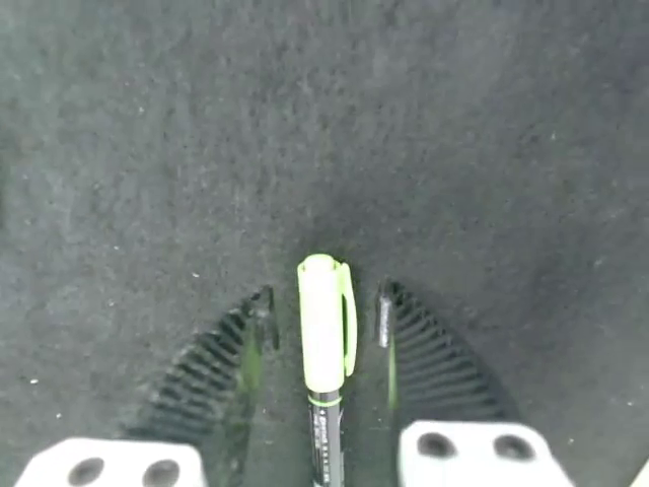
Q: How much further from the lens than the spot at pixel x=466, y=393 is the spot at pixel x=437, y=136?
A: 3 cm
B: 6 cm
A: A: 3 cm
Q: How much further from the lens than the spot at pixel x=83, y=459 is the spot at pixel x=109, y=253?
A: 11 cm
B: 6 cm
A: B: 6 cm
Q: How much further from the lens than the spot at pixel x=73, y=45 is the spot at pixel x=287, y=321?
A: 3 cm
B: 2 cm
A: A: 3 cm
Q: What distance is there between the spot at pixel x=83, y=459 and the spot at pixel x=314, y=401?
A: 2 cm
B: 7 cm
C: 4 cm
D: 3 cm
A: B: 7 cm
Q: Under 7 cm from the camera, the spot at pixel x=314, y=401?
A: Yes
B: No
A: B: No
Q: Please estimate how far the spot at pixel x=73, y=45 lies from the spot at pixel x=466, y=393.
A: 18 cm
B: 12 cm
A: B: 12 cm
